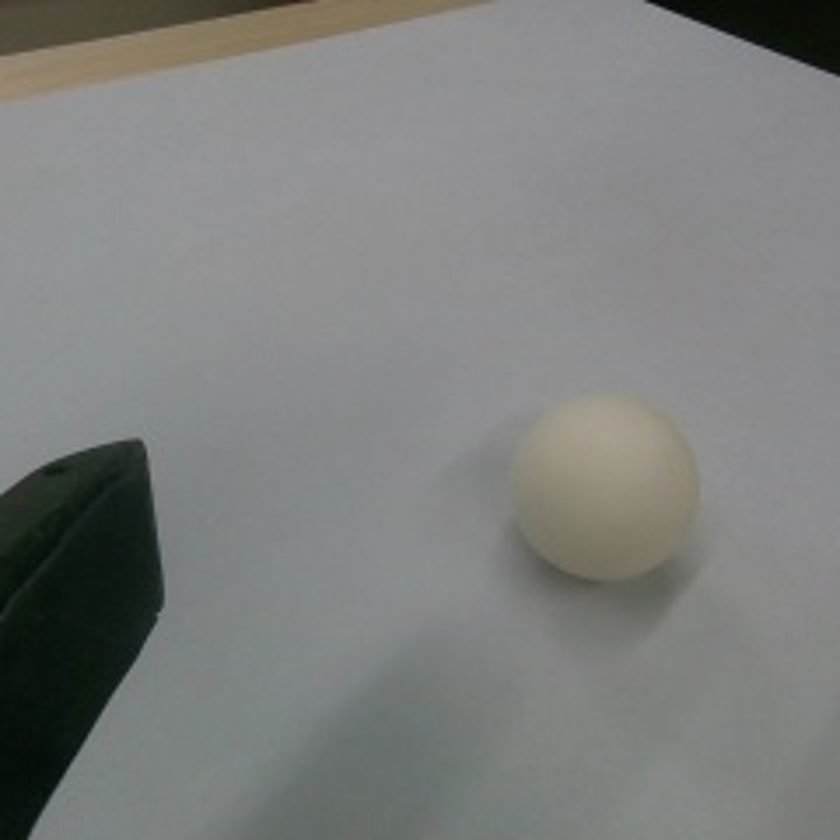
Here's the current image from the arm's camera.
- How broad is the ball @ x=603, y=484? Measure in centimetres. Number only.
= 3.8
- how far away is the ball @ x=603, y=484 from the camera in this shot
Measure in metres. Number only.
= 0.148
